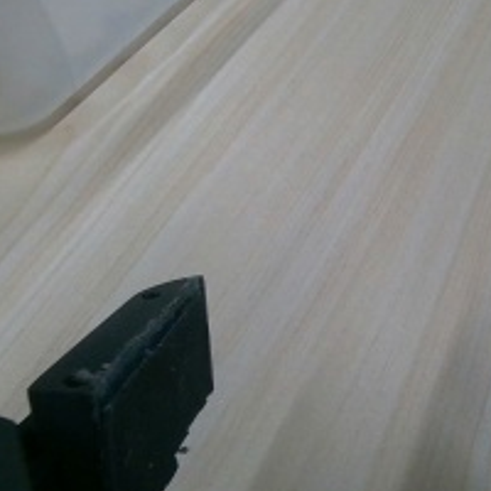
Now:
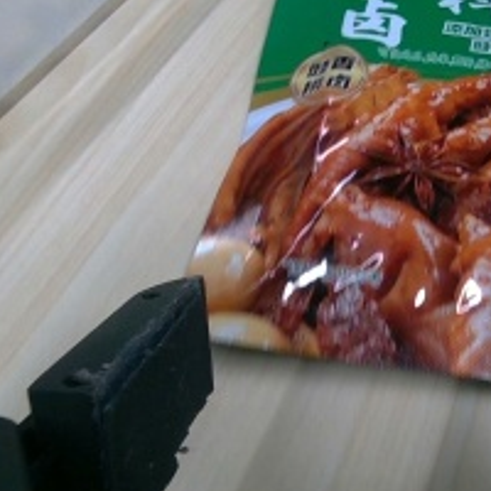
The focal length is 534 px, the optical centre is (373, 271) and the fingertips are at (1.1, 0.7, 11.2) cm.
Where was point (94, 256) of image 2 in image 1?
[159, 238]
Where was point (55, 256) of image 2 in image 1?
[121, 239]
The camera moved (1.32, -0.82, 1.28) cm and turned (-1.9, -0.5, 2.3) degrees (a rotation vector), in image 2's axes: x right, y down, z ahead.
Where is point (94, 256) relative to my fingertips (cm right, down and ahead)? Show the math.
In image 1: (159, 238)
Lens distortion: small
Corrected for the turn = (159, 238) rotated by (1.9, 0.5, -2.3) degrees = (162, 229)
Parallax in x = 162 − 94 = 68 px
Pixels from centre = 162 − 373 = -211 px
Depth = (focal length × move right − pixels from centre × move ahead) / parallax = (534 × 1.32 − (-211) × 1.28) / 68 = (704.88 − (-270.08)) / 68 = 974.96 / 68 = 14.3 cm
Right of the camera = (x − centre x) × depth / focal length = (94 − 373) × 14.3 / 534 = -7.5 cm
Down from the camera = (y − centre y) × depth / focal length = (256 − 271) × 14.3 / 534 = -0.4 cm
From the fingertips = (right, down, depth) − fingertips = (-7.5, -0.4, 14.3) − (1.1, 0.7, 11.2) = (-8.6, -1.1, 3.1) cm
Between the fingers? no
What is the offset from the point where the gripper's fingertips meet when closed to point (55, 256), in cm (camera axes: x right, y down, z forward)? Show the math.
In image 1: (121, 239)
Lens distortion: small
Corrected for the turn = (121, 239) rotated by (1.9, 0.5, -2.3) degrees = (125, 231)
Parallax in x = 125 − 55 = 70 px
Pixels from centre = 125 − 373 = -248 px
Depth = (focal length × move right − pixels from centre × move ahead) / parallax = (534 × 1.32 − (-248) × 1.28) / 70 = (704.88 − (-317.44)) / 70 = 1022.32 / 70 = 14.6 cm
Right of the camera = (x − centre x) × depth / focal length = (55 − 373) × 14.6 / 534 = -8.7 cm
Down from the camera = (y − centre y) × depth / focal length = (256 − 271) × 14.6 / 534 = -0.4 cm
From the fingertips = (right, down, depth) − fingertips = (-8.7, -0.4, 14.6) − (1.1, 0.7, 11.2) = (-9.8, -1.1, 3.4) cm
Between the fingers? no
